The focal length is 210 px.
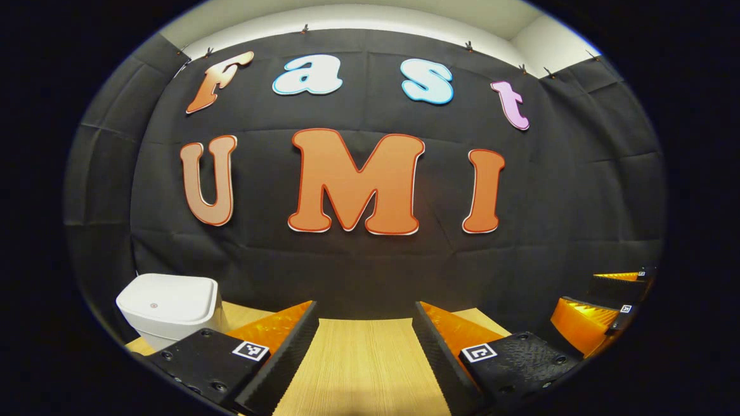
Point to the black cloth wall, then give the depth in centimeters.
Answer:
[365, 261], 59.1 centimeters

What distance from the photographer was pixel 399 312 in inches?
24.96

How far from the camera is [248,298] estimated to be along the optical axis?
1.931 feet

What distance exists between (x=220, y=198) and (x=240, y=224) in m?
0.119

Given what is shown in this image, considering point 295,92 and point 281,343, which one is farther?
point 295,92

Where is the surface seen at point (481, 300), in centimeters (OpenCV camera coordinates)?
(45.7, 42.7, 65.7)

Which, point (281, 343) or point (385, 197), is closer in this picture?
point (281, 343)

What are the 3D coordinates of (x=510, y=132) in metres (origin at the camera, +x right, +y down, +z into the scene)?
(0.532, -0.320, 0.583)

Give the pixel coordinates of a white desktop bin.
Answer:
[167, 309]

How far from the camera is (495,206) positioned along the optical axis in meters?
0.604

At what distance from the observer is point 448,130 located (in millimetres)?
565

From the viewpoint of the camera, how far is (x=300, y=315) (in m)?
0.117

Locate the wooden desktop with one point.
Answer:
(359, 369)

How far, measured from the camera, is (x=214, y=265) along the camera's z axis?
566 millimetres

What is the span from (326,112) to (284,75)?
28.0 centimetres

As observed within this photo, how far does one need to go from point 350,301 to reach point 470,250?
44.6 cm

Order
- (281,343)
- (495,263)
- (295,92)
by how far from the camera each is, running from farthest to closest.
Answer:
(495,263) → (295,92) → (281,343)

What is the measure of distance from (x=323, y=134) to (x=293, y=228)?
0.320m

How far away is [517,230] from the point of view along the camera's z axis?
0.627 meters

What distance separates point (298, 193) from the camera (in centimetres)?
55.0
